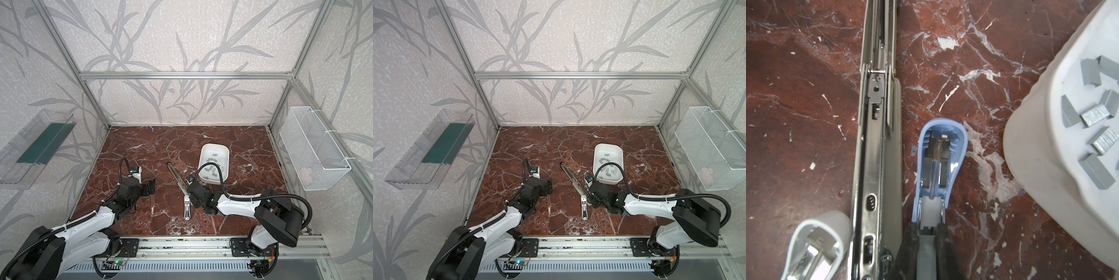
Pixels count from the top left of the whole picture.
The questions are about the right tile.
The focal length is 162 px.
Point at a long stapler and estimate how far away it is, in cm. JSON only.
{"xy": [877, 142], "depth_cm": 10.7}
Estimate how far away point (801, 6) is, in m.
0.16
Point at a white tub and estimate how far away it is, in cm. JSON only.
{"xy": [1028, 147], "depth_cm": 10.0}
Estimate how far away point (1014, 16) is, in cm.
17.8
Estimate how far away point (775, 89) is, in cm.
13.5
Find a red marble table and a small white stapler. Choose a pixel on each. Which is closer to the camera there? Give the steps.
Red marble table: at (776, 118), depth: about 13.0 cm
Small white stapler: at (817, 241), depth: about 8.0 cm
Comparison: 8.0 < 13.0
Closer to the camera: small white stapler
